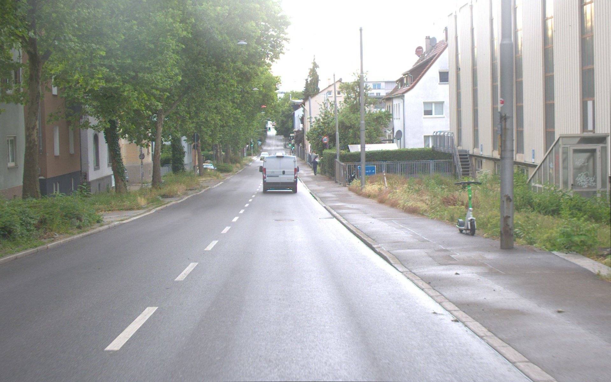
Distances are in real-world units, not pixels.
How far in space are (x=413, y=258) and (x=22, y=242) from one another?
763 cm

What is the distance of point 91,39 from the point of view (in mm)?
31159

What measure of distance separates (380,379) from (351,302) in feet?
15.5

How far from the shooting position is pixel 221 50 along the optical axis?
61.7 metres

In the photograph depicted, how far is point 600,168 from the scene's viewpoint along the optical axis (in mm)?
35628

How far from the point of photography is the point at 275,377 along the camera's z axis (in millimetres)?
8158

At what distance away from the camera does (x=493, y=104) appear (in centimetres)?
6099

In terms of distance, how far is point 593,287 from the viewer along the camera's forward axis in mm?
13672

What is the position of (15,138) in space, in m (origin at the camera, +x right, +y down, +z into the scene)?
(-12.31, -2.08, 46.66)

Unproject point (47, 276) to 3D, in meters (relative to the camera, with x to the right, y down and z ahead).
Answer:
(-3.80, 1.31, 16.19)

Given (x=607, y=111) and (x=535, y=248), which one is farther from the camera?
(x=607, y=111)

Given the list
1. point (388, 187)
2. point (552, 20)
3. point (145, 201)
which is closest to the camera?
point (145, 201)

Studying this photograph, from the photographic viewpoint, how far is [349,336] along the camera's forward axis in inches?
400

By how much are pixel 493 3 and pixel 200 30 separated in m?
19.3

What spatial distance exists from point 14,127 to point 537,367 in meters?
40.8

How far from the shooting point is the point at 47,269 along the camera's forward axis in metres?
17.4

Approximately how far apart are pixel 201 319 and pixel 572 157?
23796 millimetres

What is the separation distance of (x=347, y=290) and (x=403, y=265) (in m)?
3.58

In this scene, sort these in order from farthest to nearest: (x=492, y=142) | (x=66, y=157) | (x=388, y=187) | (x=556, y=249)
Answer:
(x=492, y=142) → (x=66, y=157) → (x=388, y=187) → (x=556, y=249)

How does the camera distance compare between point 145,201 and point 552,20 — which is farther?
point 552,20

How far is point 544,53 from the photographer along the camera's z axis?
4854cm

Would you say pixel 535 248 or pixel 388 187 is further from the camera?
pixel 388 187

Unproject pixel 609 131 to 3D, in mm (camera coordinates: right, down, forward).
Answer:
(9320, -1669, 33209)
